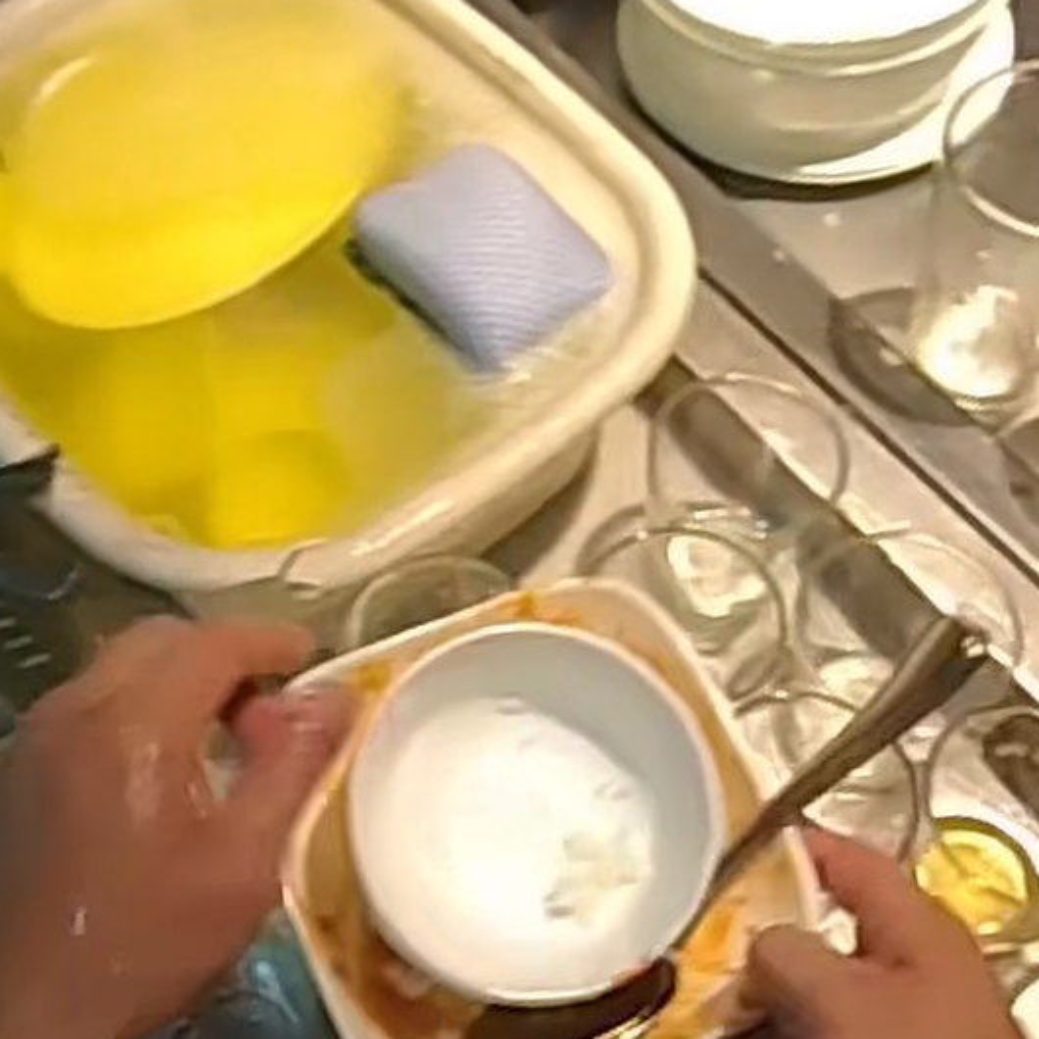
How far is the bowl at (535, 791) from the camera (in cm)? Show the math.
Edge pixels: (535, 622), (535, 1010)
Actual size: about 11.7 cm
Size in the image = 1010 - 622 = 388 px
Focal length: about 1540 px
Distance from the camera = focal length * actual size / size in the image = 1540 * 11.7 / 388 = 46.4 cm
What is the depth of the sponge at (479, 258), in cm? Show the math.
Edge pixels: (394, 181), (554, 339)
Actual size: about 9.3 cm
Size in the image = sqrt((554 - 394)^2 + (339 - 181)^2) = 225 px
Distance from the camera = focal length * actual size / size in the image = 1540 * 9.3 / 225 = 63.7 cm
